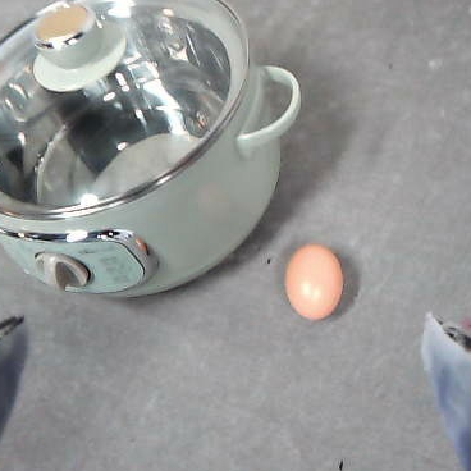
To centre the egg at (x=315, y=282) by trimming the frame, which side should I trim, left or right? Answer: Left
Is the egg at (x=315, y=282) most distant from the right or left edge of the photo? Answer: Left
